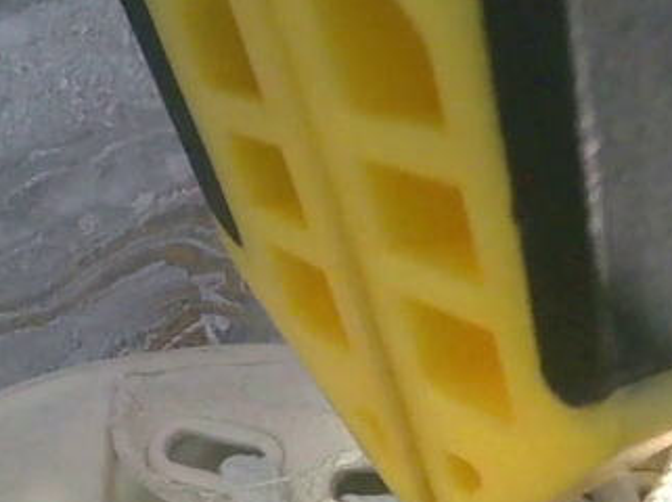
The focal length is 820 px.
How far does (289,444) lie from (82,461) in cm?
3.7

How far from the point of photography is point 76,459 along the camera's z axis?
0.143m

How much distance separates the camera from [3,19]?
264 millimetres

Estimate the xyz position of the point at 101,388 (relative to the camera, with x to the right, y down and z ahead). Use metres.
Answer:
(-0.042, 0.025, 0.152)

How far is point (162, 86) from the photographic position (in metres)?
0.080

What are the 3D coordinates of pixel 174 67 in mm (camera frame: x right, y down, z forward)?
(-14, -16, 75)

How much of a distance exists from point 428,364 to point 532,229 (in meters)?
0.022

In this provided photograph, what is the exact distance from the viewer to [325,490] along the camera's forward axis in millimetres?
127

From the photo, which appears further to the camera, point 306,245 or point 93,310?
point 93,310

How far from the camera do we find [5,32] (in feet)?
0.858

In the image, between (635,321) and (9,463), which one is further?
(9,463)

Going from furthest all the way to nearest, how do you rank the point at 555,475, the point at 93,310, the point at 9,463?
the point at 93,310
the point at 9,463
the point at 555,475

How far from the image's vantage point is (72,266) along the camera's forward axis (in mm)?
221

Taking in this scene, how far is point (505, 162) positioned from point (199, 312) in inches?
6.86

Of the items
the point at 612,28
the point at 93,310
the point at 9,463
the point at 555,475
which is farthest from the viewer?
the point at 93,310

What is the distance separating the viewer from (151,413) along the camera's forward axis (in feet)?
0.480

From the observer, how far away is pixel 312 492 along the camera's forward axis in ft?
0.417

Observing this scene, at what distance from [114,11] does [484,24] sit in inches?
9.45

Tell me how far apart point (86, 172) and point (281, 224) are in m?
0.175

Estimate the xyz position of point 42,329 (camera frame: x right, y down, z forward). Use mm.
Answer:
(-73, 20, 214)

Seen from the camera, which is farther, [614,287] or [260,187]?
[260,187]

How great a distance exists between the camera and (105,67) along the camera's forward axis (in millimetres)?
251
